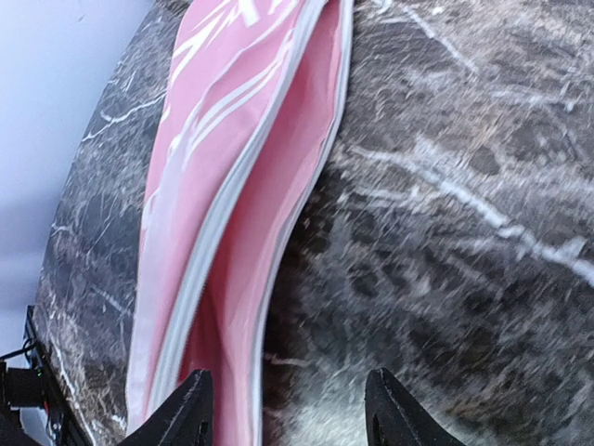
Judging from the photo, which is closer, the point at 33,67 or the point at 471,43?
the point at 471,43

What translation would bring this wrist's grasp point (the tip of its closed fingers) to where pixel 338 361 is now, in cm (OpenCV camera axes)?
(2.5, 1.8, 5.5)

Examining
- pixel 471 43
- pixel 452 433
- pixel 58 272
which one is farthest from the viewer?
pixel 58 272

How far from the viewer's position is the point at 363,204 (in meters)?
0.164

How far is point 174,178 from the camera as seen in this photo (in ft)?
0.505

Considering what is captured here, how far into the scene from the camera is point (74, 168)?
17.95 inches

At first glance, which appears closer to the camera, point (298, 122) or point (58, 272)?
point (298, 122)

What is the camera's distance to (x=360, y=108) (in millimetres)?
179

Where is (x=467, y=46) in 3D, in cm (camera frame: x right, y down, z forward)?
(10.6, -10.5, 14.9)

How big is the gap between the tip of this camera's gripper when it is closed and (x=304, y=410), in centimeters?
7.5

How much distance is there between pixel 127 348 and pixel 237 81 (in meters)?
0.239

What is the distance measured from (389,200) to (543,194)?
3.10 inches

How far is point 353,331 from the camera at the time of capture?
14.9 centimetres

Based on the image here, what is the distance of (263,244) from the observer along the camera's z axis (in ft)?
0.549

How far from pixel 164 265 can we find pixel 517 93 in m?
0.200

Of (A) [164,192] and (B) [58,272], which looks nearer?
(A) [164,192]

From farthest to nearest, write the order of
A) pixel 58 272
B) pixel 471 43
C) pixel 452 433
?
pixel 58 272 → pixel 471 43 → pixel 452 433

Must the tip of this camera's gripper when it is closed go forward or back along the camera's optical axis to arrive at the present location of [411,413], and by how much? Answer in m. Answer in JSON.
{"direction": "back", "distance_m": 0.030}

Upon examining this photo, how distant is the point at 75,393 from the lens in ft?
0.971

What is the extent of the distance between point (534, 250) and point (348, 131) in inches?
4.72

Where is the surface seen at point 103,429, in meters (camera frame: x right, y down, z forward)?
(-0.196, 0.218, 0.249)

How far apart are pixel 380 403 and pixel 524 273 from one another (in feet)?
0.292

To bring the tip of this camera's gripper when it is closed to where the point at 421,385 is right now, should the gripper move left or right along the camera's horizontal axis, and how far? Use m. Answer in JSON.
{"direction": "right", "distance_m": 0.061}

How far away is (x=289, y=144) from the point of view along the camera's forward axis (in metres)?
0.178

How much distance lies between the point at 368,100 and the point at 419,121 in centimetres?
3.6

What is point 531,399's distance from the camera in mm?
95

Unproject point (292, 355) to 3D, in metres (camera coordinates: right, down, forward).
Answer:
(0.002, 0.072, 0.163)
